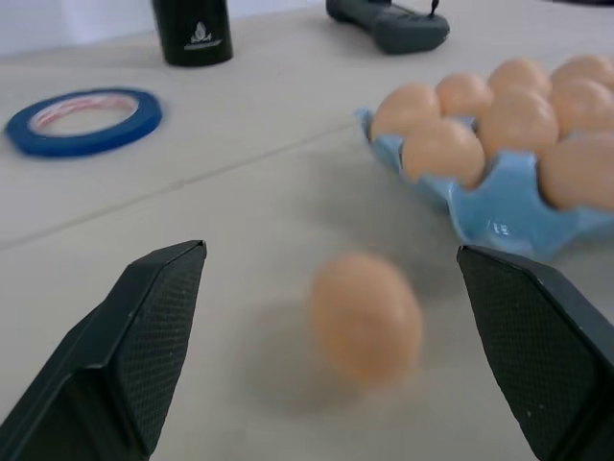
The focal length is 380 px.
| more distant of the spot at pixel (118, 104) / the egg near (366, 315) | the spot at pixel (118, 104) |
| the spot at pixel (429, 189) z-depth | 18 cm |
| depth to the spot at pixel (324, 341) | 12 cm |
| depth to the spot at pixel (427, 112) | 21 cm |
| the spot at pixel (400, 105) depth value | 21 cm |
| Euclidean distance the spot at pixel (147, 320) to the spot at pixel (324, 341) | 7 cm |
